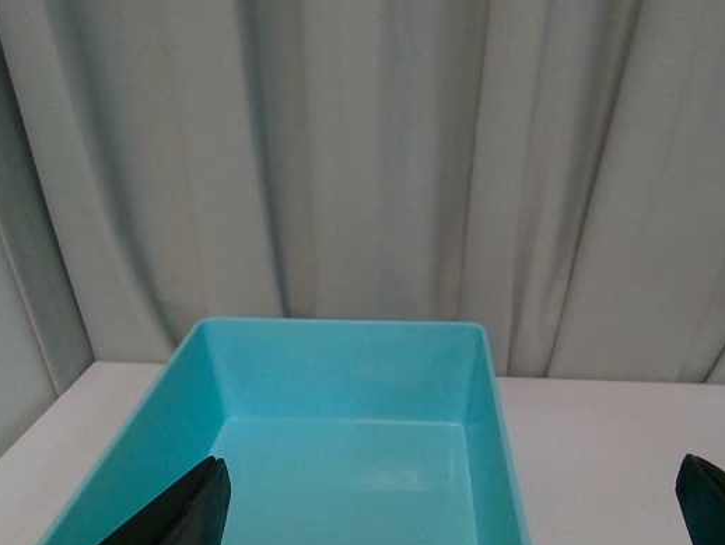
Horizontally, the teal bin at x=354, y=491 is offset from the gripper to the left.
The teal bin at x=354, y=491 lies ahead of the gripper tips, along the gripper axis, by 246 mm.
